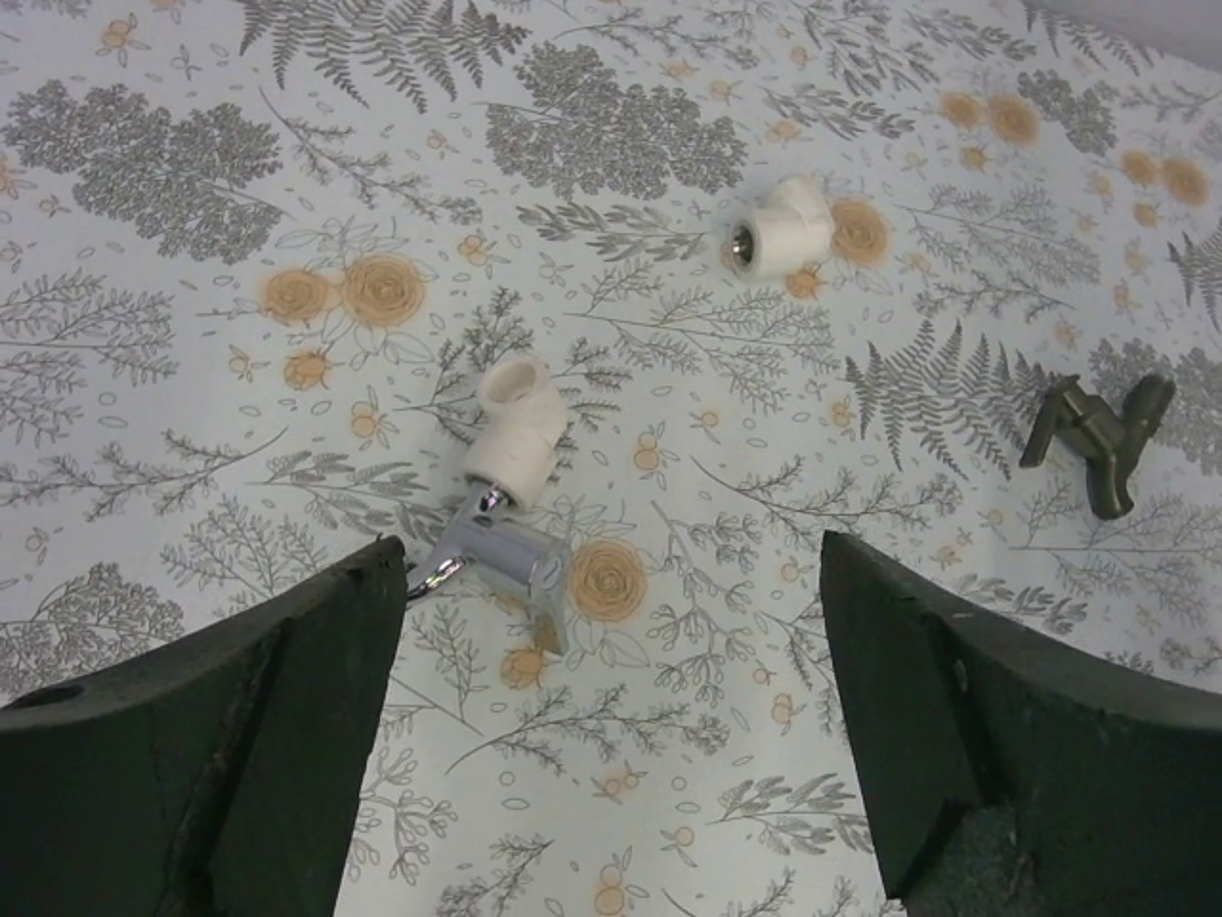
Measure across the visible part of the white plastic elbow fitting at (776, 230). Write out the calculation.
Real size: about 5.7 cm
Edges: (732, 251), (827, 207)
Size in the image = sqrt((827 - 732)^2 + (251 - 207)^2) = 105 px
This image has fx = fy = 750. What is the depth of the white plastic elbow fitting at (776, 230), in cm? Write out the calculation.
Depth = focal length * real size / size in the image = 750 * 5.7 / 105 = 40.7 cm
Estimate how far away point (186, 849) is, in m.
0.074
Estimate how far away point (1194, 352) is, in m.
0.498
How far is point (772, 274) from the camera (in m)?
0.410
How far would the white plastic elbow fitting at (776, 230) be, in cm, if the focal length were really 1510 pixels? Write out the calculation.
Depth = focal length * real size / size in the image = 1510 * 5.7 / 105 = 82.0 cm
